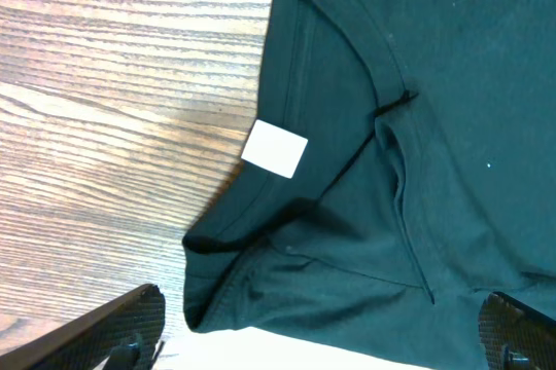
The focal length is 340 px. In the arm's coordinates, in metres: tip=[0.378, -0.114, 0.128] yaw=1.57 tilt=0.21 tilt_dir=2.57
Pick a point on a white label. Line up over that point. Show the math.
White label: at (274, 148)
Spot straight below the gripper: (300, 179)
Error right in the picture ≈ -0.016 m
Error up in the picture ≈ 0.021 m
Picture right, in the arm's axes = (cos(yaw), sin(yaw)) = (cos(1.57), sin(1.57)) = (0.001, 1.000)
Picture up, in the arm's axes = (-sin(yaw), cos(yaw)) = (-1.000, 0.001)
Move = error right × picture right + error up × picture up = -0.016 × (0.001, 1.000) + 0.021 × (-1.000, 0.001) = (-0.021, -0.016) m
Goal = tip + move = (0.378, -0.114) + (-0.021, -0.016) = (0.357, -0.130) m
Distance to move = √((-0.021)² + (-0.016)²) = 0.026 m
Lined up already (within 0.02 m)? 0.026 ≥ 0.02, so no
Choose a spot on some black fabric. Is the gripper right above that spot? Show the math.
Black fabric: at (465, 193)
Spot straight below the gripper: (300, 179)
Error right in the picture ≈ 0.118 m
Error up in the picture ≈ -0.012 m
Picture right, in the arm's axes = (cos(yaw), sin(yaw)) = (cos(1.57), sin(1.57)) = (0.001, 1.000)
Picture up, in the arm's axes = (-sin(yaw), cos(yaw)) = (-1.000, 0.001)
Move = error right × picture right + error up × picture up = 0.118 × (0.001, 1.000) + (-0.012) × (-1.000, 0.001) = (0.012, 0.118) m
Goal = tip + move = (0.378, -0.114) + (0.012, 0.118) = (0.390, 0.004) m
Distance to move = √(0.012² + 0.118²) = 0.119 m
Lined up (within 0.02 m)? 0.119 ≥ 0.02, so no
